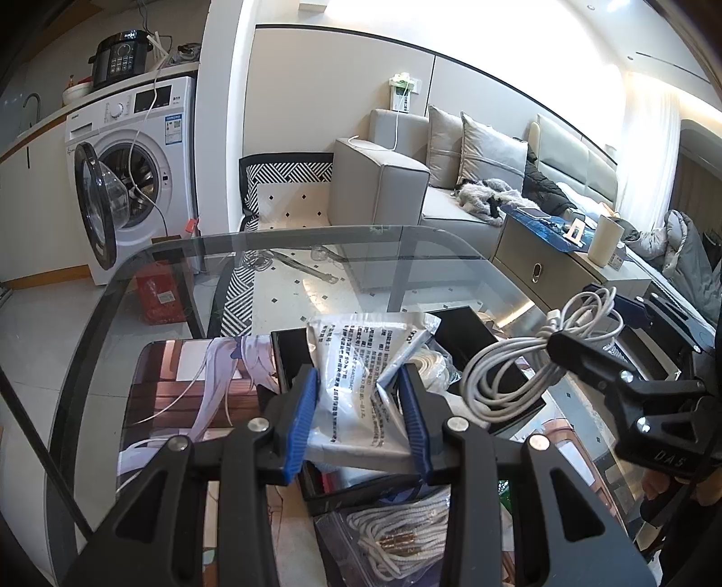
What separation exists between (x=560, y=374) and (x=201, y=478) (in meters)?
0.173

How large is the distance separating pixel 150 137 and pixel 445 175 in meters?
1.394

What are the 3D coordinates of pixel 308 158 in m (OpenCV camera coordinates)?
(-0.284, -0.800, 1.402)

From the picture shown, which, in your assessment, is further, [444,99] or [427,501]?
[444,99]

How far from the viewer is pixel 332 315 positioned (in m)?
0.145

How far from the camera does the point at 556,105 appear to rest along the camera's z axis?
1440 millimetres

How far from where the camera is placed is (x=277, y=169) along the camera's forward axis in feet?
4.545

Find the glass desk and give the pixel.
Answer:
(315, 244)

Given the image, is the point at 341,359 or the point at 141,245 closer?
the point at 341,359

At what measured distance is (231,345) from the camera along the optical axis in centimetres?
26.6

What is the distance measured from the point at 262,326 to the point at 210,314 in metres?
0.071

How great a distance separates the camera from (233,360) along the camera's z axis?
0.252 meters

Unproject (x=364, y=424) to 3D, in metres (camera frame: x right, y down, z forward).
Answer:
(0.002, 0.052, 0.109)

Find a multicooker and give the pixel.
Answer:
[119, 59]

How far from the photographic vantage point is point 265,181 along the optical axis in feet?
4.600

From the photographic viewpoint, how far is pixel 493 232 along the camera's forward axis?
1062mm

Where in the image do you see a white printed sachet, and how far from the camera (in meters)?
(356, 361), 0.125 meters

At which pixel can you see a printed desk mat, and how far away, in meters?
(189, 384), 0.218 meters

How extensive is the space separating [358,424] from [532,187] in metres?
1.822

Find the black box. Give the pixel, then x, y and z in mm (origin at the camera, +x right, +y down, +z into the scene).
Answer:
(465, 332), at (98, 30, 241)

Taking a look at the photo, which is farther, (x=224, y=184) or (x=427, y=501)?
(x=224, y=184)

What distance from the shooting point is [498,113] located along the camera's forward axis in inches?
56.48
